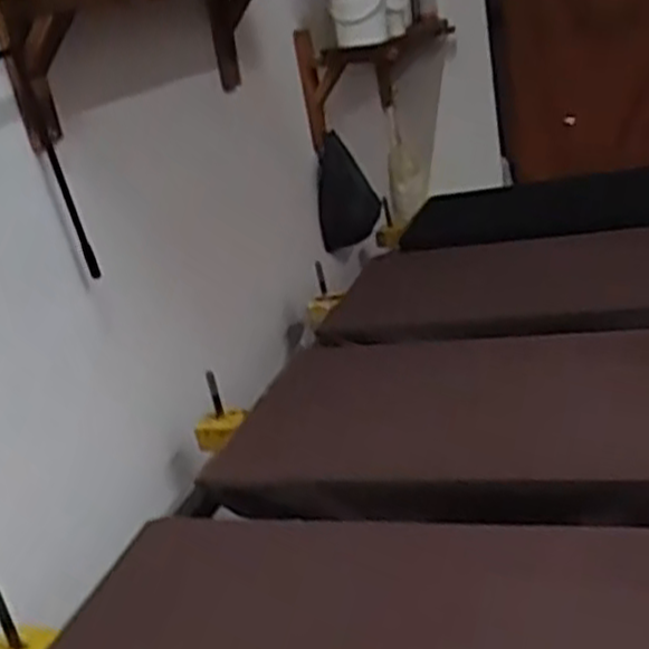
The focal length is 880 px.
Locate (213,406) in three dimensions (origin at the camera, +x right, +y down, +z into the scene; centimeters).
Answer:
(-16.3, 12.0, 130.1)

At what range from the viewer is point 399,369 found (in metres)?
1.398

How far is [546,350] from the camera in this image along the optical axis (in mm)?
1280

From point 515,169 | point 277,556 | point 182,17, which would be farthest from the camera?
point 515,169

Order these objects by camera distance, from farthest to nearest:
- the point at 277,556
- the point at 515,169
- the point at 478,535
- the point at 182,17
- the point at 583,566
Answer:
1. the point at 515,169
2. the point at 182,17
3. the point at 277,556
4. the point at 478,535
5. the point at 583,566

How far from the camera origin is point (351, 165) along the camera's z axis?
6.112 ft

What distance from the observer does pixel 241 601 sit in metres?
1.023

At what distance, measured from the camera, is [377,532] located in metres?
0.938

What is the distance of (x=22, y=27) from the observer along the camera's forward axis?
1.048 m

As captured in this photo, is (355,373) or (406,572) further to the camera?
(355,373)

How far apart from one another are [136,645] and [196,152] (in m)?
0.816

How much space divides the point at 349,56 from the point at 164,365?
82.7 cm

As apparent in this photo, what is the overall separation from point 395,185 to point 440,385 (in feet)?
3.906

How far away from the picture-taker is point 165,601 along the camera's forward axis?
3.416 ft

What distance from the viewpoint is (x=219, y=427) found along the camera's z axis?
4.210 ft

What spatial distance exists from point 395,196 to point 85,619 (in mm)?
1677

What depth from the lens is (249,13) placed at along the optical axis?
1.589m

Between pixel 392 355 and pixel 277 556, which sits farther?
pixel 392 355

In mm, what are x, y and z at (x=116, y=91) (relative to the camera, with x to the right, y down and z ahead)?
(-303, -341, 1301)

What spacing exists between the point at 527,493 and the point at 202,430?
53.7cm

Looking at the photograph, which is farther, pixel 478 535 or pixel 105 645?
pixel 105 645

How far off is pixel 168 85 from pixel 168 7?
0.389 feet

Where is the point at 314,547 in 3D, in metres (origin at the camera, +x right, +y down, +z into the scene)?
(-0.011, 0.249, 0.980)
